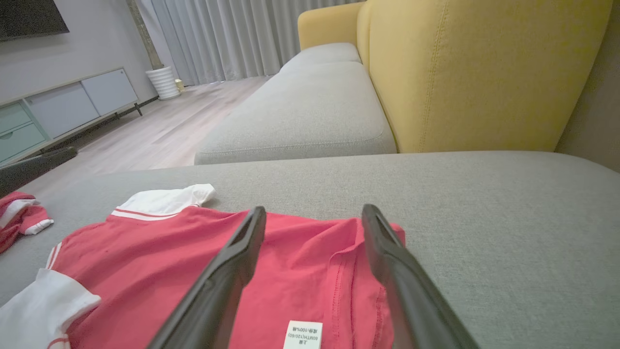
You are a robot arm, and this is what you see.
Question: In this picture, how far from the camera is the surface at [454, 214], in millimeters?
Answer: Maybe 274 millimeters.

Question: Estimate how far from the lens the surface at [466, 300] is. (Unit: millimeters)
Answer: The depth is 195 millimeters.

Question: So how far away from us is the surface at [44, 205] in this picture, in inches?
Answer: 17.9 inches from the camera.

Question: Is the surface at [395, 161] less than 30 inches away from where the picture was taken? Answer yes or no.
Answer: yes

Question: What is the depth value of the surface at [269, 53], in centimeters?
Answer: About 340.7 centimeters.

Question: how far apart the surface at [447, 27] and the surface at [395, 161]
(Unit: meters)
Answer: Just about 0.246 meters.

